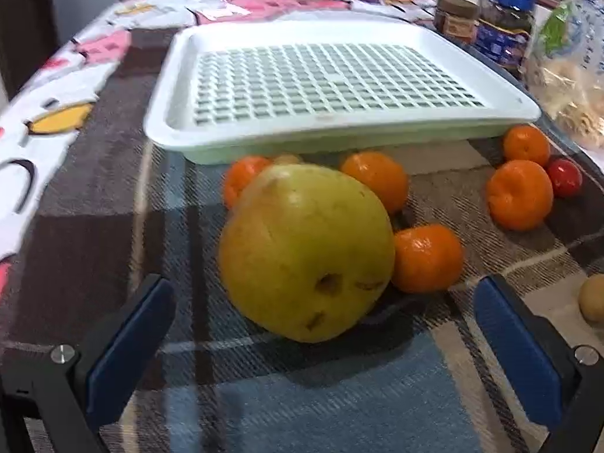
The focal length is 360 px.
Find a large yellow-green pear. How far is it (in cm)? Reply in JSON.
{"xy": [307, 239], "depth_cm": 11.9}
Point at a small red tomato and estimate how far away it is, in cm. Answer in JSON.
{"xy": [563, 170], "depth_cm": 22.6}
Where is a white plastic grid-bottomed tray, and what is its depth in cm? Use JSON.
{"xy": [304, 86], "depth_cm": 32.2}
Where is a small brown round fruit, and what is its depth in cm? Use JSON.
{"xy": [599, 294], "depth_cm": 14.3}
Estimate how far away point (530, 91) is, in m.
0.363
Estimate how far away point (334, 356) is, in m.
0.141
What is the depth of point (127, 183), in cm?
22.0
